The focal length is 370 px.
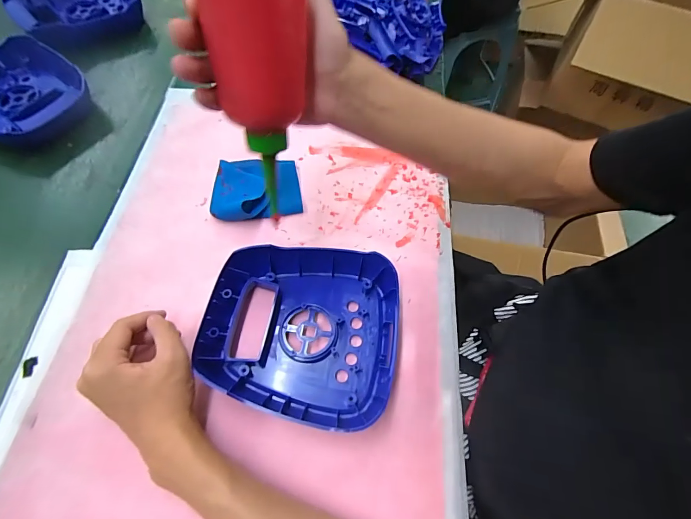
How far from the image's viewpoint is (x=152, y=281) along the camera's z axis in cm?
39.8

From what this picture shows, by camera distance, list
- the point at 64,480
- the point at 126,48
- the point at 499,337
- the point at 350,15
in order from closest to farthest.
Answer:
the point at 64,480 < the point at 499,337 < the point at 350,15 < the point at 126,48

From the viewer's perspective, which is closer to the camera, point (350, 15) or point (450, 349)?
point (450, 349)

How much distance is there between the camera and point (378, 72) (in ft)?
0.94

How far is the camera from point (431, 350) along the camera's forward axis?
36.5 cm

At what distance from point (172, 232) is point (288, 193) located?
14.1 centimetres

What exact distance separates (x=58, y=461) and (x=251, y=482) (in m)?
0.18

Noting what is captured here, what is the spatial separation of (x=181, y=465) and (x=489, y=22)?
4.854 feet

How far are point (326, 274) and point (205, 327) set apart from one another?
13.2 centimetres

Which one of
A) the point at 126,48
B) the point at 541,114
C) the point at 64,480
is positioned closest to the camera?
the point at 64,480

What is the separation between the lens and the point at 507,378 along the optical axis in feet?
1.18

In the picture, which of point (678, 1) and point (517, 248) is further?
point (678, 1)

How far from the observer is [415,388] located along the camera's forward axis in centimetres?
35.0

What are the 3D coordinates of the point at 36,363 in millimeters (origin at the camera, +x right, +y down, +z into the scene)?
(-295, 99, 352)

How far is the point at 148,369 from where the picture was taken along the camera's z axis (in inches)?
11.57

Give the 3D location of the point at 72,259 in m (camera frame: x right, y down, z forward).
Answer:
(-0.299, 0.000, 0.405)

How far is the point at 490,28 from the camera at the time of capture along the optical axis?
4.160 feet

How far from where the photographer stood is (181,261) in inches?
16.09

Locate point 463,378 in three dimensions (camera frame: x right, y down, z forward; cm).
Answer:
(14.4, 14.5, 45.0)

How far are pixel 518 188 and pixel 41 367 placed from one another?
48.0 cm

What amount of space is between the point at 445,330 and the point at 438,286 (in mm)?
51

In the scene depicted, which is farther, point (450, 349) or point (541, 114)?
point (541, 114)

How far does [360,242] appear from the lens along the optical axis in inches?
16.88
